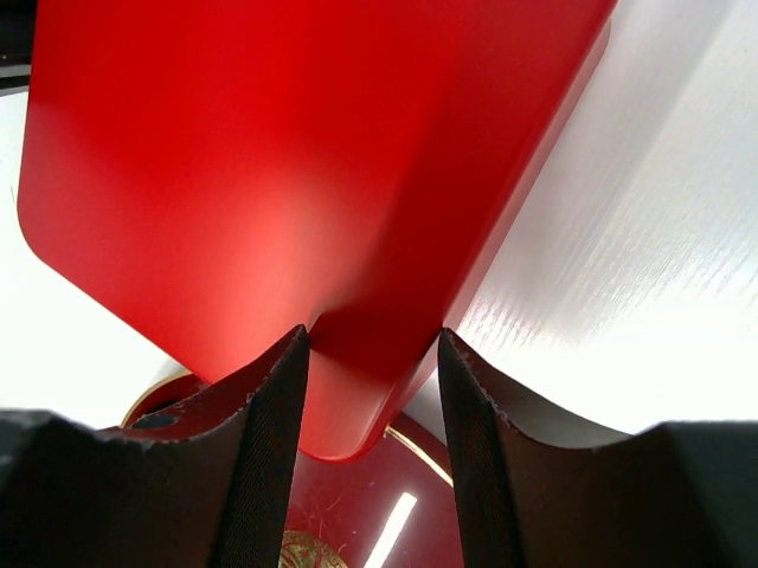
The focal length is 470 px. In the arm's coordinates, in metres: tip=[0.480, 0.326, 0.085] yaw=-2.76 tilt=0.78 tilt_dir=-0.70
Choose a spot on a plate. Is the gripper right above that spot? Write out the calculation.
Plate: pixel (355, 509)
Going straight down, the gripper lands at: (372, 339)
Error right in the image ≈ -0.044 m
Error up in the image ≈ -0.125 m
Image right, in the arm's axes = (cos(yaw), sin(yaw)) = (cos(-2.76), sin(-2.76)) = (-0.928, -0.372)
Image up, in the arm's axes = (-sin(yaw), cos(yaw)) = (0.372, -0.928)
Move = error right × image right + error up × image up = -0.044 × (-0.928, -0.372) + (-0.125) × (0.372, -0.928) = (-0.006, 0.132) m
New position = tip + move = (0.480, 0.326) + (-0.006, 0.132) = (0.474, 0.458) m
Length of the move = √((-0.006)² + 0.132²) = 0.132 m
Lined up (within 0.02 m)? 0.132 ≥ 0.02, so no
